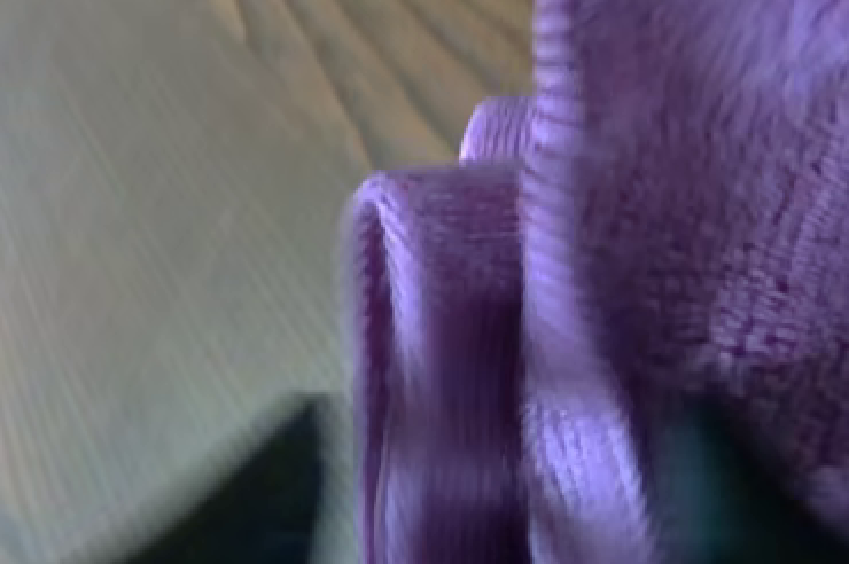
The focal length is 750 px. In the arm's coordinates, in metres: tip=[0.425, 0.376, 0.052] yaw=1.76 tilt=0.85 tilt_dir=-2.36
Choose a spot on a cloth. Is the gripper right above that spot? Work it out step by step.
Cloth: pixel (845, 202)
Spot straight below the gripper: (555, 437)
Gap right in the picture: about 0.041 m
Gap up in the picture: about 0.033 m
Picture right, in the arm's axes = (cos(yaw), sin(yaw)) = (cos(1.76), sin(1.76)) = (-0.188, 0.982)
Picture up, in the arm's axes = (-sin(yaw), cos(yaw)) = (-0.982, -0.188)
Move = gap right * picture right + gap up * picture up = 0.041 * (-0.188, 0.982) + 0.033 * (-0.982, -0.188) = (-0.040, 0.034) m
New position = tip + move = (0.425, 0.376) + (-0.040, 0.034) = (0.385, 0.410) m
Distance to move = sqrt((-0.040)^2 + 0.034^2) = 0.052 m
Lined up (within 0.02 m)? 0.052 >= 0.02, so no
